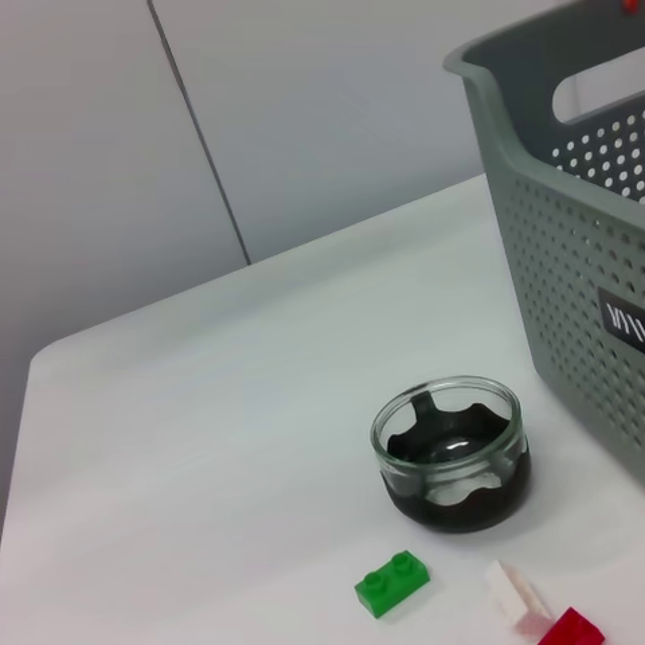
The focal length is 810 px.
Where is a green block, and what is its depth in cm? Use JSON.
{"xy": [387, 585], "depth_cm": 37.0}
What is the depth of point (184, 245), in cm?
80.2
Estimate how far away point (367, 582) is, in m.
0.373
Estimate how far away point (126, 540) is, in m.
0.473
